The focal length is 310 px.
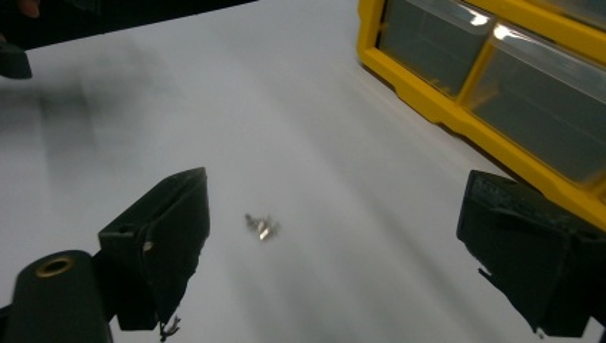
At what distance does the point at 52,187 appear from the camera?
251mm

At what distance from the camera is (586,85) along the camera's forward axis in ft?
0.626

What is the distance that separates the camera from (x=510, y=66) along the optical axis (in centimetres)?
23.4

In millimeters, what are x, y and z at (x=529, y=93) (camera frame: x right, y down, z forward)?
(171, -59, 233)

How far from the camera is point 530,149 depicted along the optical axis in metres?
0.249

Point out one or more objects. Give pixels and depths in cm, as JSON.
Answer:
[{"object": "yellow parts organizer", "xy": [493, 79], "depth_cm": 25.2}]

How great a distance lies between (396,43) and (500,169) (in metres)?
0.161

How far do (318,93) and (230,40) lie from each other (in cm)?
15.5

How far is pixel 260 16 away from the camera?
0.448 meters

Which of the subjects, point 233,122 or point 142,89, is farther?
point 142,89

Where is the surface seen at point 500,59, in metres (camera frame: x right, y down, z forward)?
(0.154, -0.087, 0.239)

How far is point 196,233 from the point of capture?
0.083 meters

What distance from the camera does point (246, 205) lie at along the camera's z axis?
0.244 m

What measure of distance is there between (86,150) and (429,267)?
0.301 metres

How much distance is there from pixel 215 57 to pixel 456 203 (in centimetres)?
31.0

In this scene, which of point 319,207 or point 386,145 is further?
point 386,145

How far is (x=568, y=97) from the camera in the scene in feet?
0.693

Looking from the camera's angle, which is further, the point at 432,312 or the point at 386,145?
the point at 386,145
